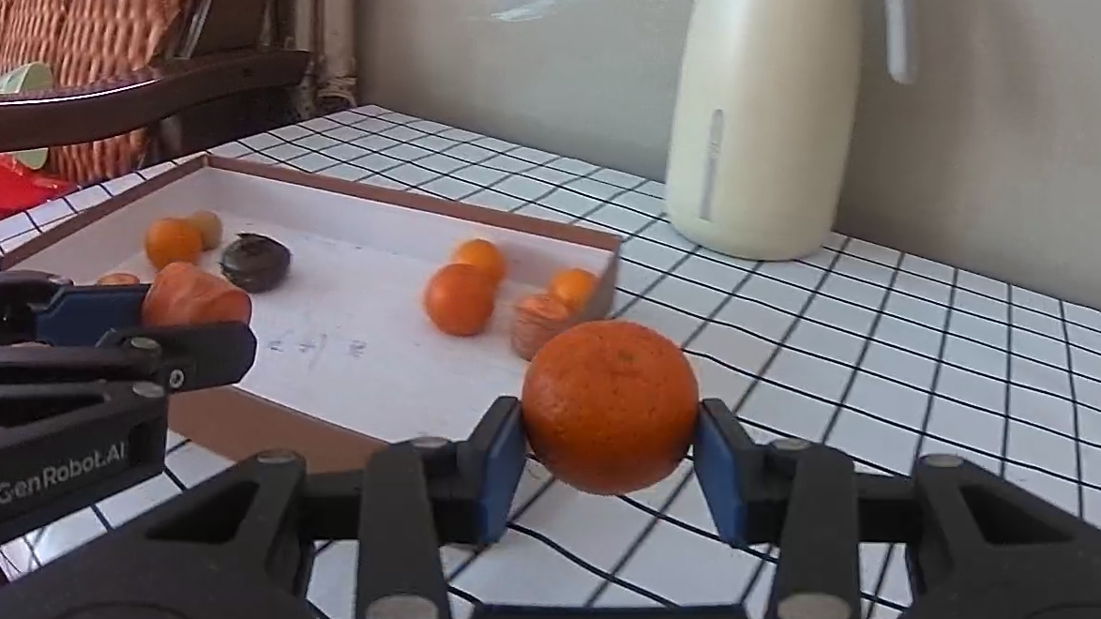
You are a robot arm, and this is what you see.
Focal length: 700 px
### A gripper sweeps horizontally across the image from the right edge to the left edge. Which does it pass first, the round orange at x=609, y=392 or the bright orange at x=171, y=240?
The round orange

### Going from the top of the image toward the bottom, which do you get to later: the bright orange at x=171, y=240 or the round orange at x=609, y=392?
The round orange

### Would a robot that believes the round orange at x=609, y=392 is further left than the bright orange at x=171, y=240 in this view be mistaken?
Yes

